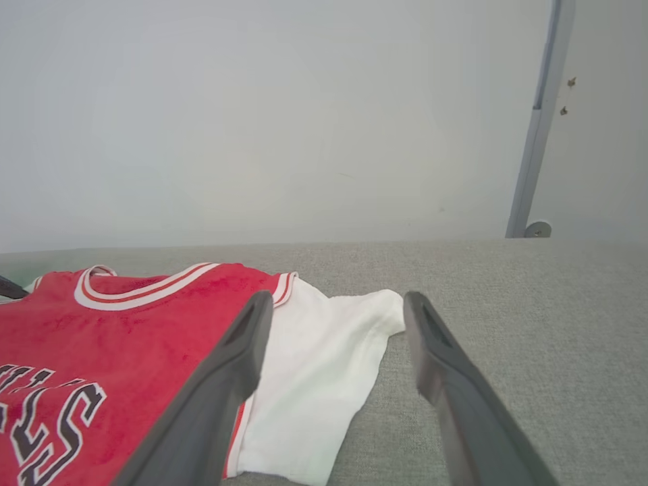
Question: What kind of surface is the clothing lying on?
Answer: A flat grey, fabric-like surface

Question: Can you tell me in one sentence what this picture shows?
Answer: A gripper's two dark grey fingers reach toward a red and white sports jersey with a white cloth-like section, spread on a grey surface in front of a pale wall.

Question: Say whether the spot at (30, 219) sits closer to the lens than the pale wall at (307, 121) does.
Answer: no

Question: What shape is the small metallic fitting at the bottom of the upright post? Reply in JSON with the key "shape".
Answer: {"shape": "round"}

